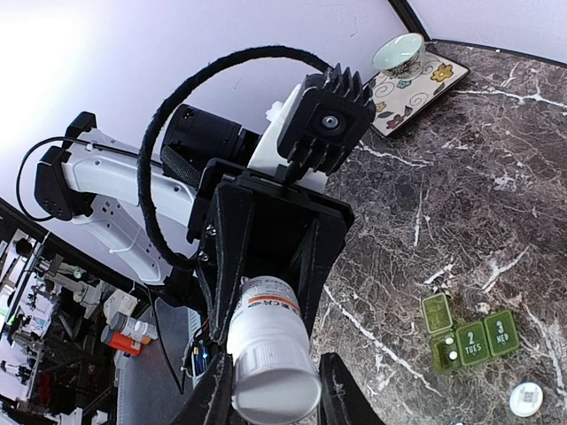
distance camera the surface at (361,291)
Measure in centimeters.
approx. 37.7 cm
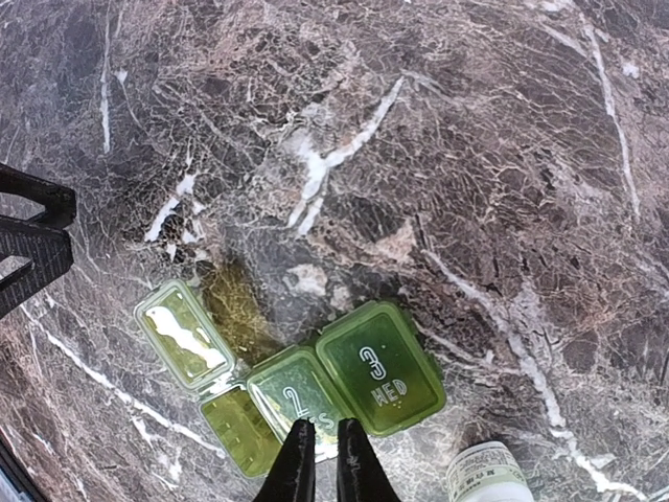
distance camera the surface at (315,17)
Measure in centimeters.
approx. 12.6 cm
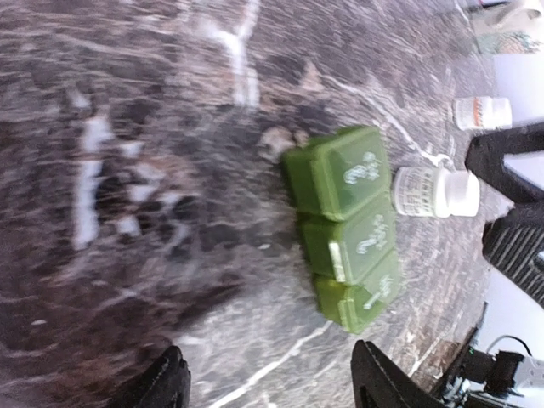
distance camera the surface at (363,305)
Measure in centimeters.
approx. 11.9 cm
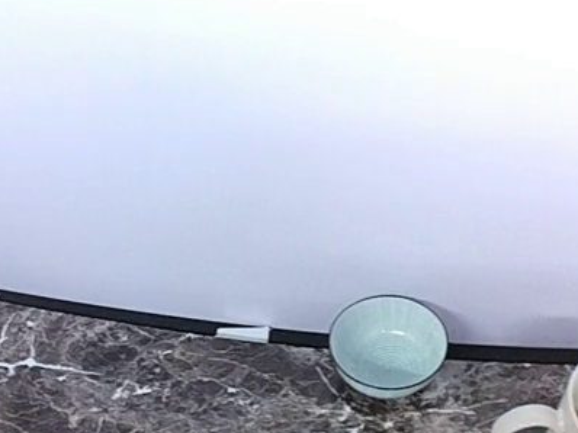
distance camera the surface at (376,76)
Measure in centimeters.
approx. 37.7 cm
